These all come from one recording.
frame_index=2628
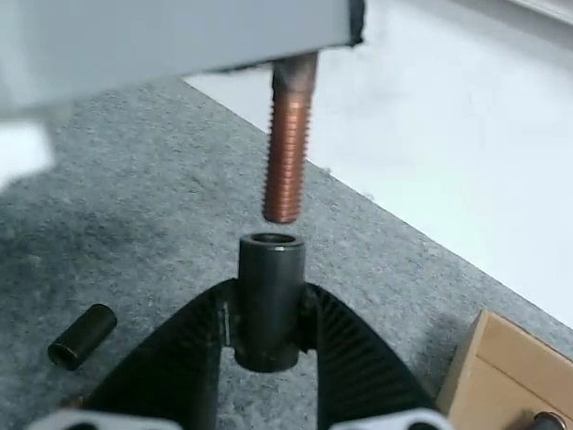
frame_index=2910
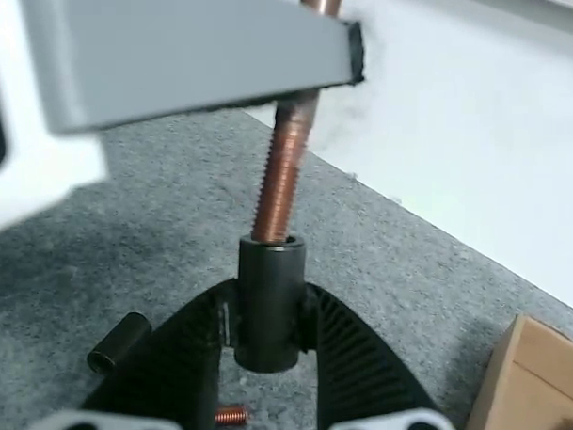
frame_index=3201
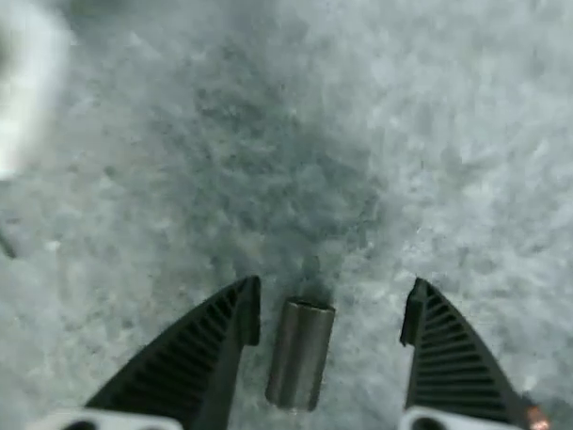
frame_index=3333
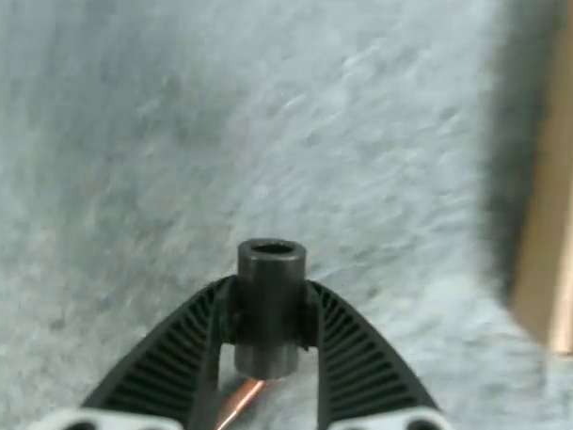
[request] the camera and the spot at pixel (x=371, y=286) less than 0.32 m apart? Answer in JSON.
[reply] {"value": true}
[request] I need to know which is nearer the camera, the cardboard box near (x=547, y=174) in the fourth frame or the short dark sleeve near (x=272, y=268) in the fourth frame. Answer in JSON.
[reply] {"value": "short dark sleeve"}
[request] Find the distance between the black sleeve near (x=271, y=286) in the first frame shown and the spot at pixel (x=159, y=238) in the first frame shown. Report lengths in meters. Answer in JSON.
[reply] {"value_m": 0.236}
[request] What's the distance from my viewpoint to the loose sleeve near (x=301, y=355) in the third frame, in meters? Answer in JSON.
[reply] {"value_m": 0.140}
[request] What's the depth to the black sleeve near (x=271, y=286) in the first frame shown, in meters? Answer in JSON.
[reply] {"value_m": 0.112}
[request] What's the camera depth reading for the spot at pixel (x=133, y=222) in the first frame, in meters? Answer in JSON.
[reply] {"value_m": 0.333}
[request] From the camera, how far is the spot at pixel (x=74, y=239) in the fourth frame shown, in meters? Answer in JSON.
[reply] {"value_m": 0.217}
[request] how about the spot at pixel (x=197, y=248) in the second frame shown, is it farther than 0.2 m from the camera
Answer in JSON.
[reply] {"value": true}
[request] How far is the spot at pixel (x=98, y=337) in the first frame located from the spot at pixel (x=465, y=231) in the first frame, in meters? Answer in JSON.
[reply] {"value_m": 0.377}
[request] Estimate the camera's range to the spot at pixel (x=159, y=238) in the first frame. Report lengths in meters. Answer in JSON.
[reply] {"value_m": 0.328}
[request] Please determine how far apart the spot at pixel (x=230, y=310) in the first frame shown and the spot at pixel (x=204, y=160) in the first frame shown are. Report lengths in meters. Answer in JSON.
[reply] {"value_m": 0.356}
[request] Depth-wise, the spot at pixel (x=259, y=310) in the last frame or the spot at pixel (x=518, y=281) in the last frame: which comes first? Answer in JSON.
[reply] {"value": "spot at pixel (x=259, y=310) in the last frame"}
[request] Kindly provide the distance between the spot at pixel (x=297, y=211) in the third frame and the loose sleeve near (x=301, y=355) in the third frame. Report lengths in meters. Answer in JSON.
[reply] {"value_m": 0.050}
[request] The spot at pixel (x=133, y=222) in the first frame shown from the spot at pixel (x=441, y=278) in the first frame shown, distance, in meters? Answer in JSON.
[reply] {"value_m": 0.294}
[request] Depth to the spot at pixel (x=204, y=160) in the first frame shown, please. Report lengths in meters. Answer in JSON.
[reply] {"value_m": 0.453}
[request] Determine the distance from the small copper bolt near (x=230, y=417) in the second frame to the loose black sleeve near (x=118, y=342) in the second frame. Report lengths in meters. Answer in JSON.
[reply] {"value_m": 0.072}
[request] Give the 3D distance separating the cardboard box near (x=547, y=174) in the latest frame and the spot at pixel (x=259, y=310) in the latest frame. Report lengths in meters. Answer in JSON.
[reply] {"value_m": 0.130}
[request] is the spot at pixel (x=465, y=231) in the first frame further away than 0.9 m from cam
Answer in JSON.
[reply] {"value": false}
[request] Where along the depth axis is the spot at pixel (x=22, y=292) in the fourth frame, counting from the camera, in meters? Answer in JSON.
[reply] {"value_m": 0.224}
